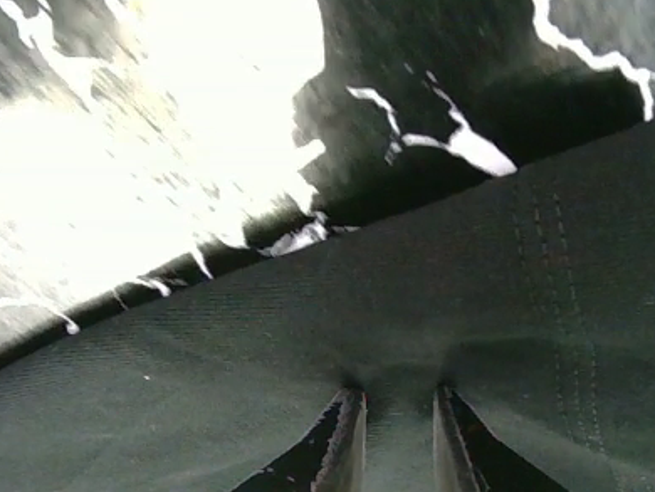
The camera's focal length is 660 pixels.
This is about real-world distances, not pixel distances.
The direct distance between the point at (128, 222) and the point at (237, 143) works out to 3 cm.
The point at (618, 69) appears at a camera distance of 10 cm.
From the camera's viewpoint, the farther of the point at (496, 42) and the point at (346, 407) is the point at (346, 407).
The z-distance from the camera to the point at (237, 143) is 11 cm.
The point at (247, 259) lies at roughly 13 cm from the camera.
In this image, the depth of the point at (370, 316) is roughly 13 cm.
